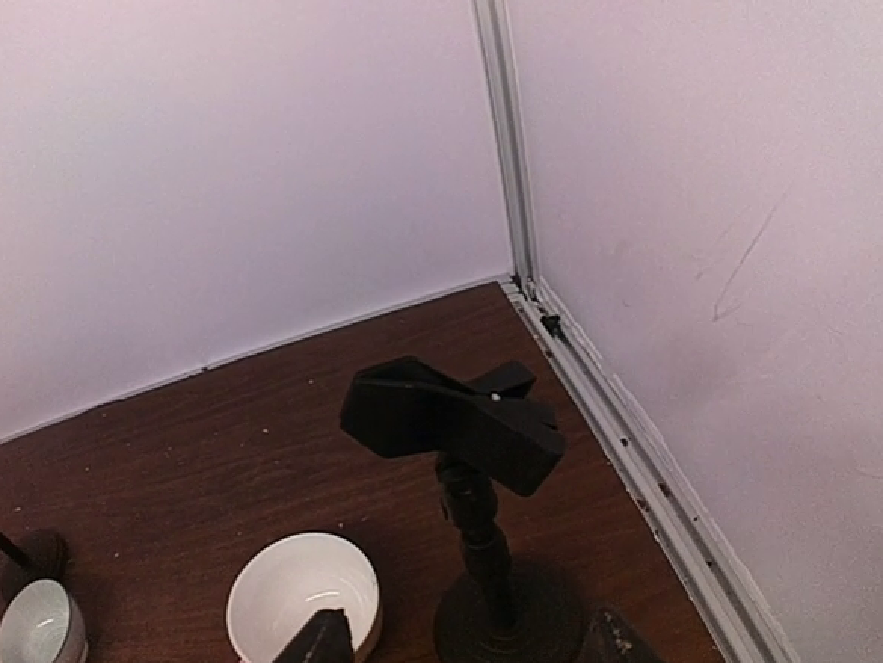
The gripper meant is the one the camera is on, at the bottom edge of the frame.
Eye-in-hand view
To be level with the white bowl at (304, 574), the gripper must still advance 0.198 meters.
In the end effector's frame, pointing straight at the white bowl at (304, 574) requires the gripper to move down.
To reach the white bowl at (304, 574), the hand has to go left.
